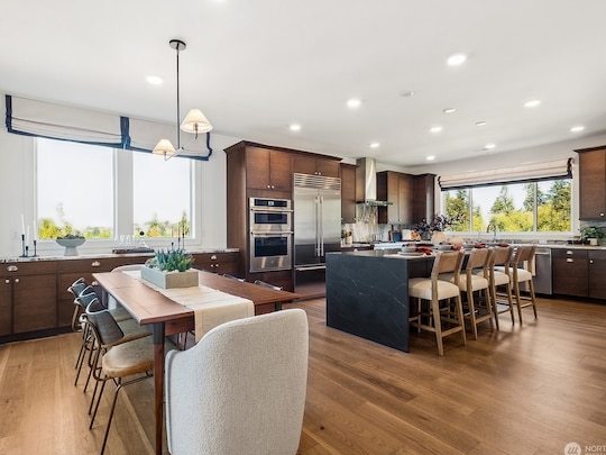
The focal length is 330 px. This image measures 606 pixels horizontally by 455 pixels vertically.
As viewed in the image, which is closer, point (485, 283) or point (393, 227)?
point (485, 283)

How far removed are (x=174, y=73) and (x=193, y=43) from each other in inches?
23.9

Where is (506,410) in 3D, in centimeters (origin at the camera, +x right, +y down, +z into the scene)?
(126, 114, 208)

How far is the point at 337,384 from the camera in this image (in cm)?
241

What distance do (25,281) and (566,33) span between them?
206 inches

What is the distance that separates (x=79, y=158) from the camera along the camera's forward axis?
13.1 feet

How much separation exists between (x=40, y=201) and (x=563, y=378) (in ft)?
17.6

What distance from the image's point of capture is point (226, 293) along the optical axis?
6.45 ft

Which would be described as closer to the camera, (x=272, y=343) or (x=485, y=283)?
(x=272, y=343)

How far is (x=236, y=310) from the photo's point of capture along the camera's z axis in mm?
1655

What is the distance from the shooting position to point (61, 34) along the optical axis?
2.38m

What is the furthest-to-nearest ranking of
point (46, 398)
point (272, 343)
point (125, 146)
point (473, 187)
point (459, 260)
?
point (473, 187) → point (125, 146) → point (459, 260) → point (46, 398) → point (272, 343)

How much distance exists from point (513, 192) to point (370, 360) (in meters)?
5.31

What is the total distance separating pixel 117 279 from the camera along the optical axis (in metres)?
2.49

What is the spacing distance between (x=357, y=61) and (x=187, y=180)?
3031 millimetres

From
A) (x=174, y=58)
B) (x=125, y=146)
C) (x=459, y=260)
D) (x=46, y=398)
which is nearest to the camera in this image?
(x=46, y=398)

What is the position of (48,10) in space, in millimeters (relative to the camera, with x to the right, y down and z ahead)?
(-1699, -1444, 2129)

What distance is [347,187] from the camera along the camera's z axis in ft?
21.4

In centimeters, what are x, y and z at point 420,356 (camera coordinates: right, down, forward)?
(104, 115, 295)

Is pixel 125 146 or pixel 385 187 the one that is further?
pixel 385 187

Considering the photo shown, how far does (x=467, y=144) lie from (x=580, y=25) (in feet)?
11.3

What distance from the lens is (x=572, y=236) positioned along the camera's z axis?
5.73 meters

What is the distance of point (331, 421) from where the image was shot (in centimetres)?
194
